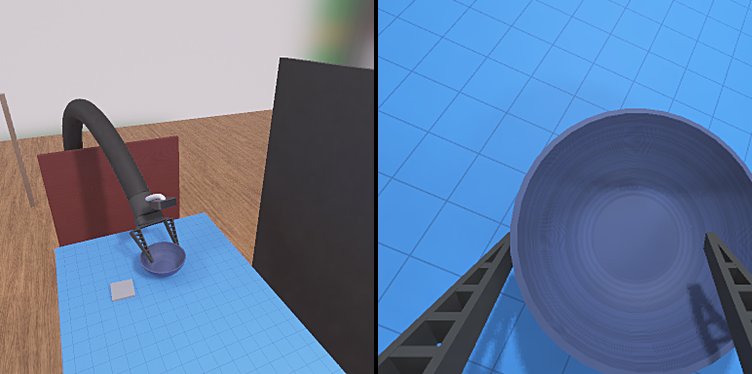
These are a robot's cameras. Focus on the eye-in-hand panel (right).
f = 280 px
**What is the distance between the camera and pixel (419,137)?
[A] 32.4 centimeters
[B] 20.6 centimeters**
B

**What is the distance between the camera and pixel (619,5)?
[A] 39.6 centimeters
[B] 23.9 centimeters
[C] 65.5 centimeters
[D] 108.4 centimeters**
B

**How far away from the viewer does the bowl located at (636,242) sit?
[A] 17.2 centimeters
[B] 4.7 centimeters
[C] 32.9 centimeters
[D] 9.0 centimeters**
A

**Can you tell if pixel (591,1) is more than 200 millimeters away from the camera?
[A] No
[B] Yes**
B

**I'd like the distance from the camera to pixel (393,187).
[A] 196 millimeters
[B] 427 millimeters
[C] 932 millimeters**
A

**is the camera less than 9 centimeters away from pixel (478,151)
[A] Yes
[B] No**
B

